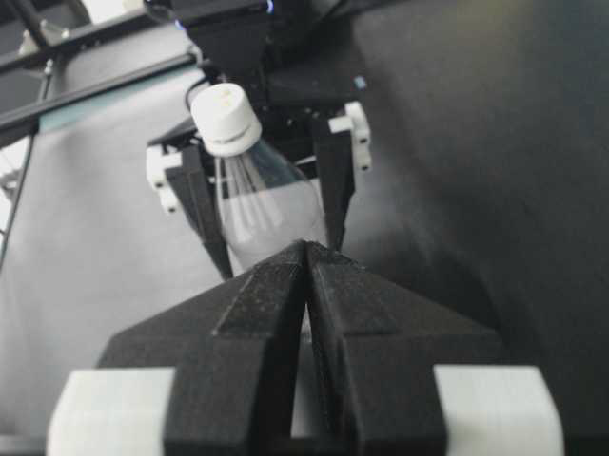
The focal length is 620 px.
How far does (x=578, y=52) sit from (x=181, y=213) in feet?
1.333

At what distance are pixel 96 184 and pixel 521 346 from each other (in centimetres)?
47.8

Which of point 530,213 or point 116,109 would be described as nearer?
point 530,213

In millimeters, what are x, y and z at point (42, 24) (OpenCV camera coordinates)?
(-407, -336, 972)

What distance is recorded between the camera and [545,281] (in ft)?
1.424

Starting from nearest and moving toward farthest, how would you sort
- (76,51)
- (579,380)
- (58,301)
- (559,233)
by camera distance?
(579,380) → (559,233) → (58,301) → (76,51)

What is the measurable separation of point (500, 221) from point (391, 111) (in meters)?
0.183

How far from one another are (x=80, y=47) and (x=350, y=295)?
94.9 centimetres

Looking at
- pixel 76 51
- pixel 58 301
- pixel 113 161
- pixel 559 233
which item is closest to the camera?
pixel 559 233

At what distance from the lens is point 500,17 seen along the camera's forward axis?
2.143 feet

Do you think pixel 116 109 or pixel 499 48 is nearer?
pixel 499 48

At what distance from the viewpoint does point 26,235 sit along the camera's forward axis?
660 mm

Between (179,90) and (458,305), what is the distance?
1.539 ft

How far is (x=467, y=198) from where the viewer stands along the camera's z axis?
0.506m

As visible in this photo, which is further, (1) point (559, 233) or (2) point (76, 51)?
(2) point (76, 51)

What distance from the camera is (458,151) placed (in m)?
0.543

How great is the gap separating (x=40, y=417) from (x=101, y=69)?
1.752 feet

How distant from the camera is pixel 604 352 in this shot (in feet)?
1.273

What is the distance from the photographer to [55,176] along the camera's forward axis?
2.356 feet

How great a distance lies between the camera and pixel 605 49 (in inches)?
22.47

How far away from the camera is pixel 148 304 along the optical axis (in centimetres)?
53.7

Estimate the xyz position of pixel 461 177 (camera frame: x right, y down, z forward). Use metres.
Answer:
(0.136, -0.051, 0.523)

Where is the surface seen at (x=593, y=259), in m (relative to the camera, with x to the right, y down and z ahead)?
(0.205, 0.016, 0.433)
